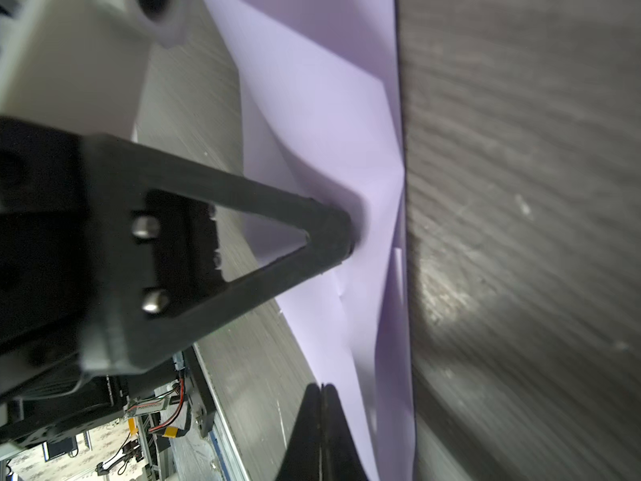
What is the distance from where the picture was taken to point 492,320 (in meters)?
0.068

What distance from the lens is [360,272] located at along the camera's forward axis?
99mm

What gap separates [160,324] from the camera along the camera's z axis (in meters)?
0.081

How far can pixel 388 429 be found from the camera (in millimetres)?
99

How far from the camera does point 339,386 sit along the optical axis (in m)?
0.119

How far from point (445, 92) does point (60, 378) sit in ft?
0.431

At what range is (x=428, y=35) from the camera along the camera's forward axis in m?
0.069

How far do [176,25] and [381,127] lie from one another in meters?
0.086

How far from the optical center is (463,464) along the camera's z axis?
0.264 ft

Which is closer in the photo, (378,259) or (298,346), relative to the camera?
(378,259)

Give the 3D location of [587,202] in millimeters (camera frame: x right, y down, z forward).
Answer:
(52, -7, 52)

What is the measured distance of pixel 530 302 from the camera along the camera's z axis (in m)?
0.061

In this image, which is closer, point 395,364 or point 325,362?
point 395,364

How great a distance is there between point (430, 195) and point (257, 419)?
0.684ft

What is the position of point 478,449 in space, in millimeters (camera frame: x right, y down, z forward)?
(45, 56, 76)

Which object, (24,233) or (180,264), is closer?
(24,233)

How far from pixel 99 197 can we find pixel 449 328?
0.103 m

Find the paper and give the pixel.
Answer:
[321, 104]
